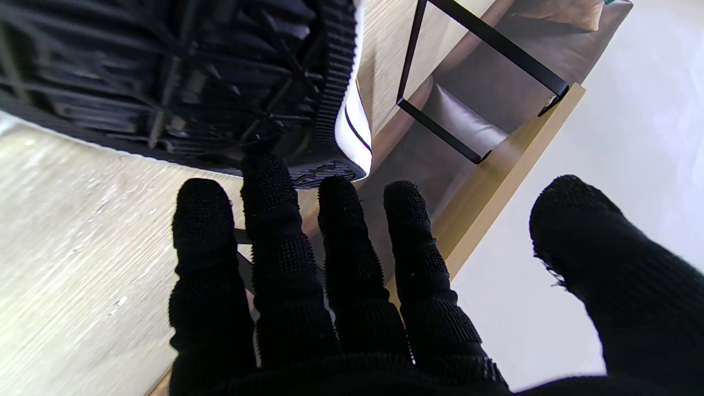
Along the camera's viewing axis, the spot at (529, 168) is 24 cm out.
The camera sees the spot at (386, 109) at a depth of 42 cm.
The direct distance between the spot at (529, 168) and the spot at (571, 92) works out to 8 cm.
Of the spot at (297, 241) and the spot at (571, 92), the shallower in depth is the spot at (297, 241).
